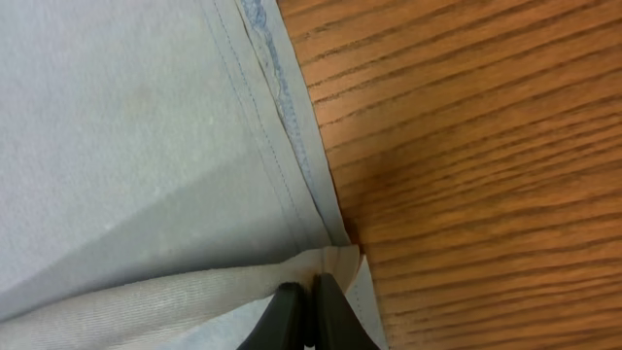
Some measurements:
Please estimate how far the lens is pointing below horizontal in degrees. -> 84
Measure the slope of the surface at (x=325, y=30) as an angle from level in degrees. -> 0
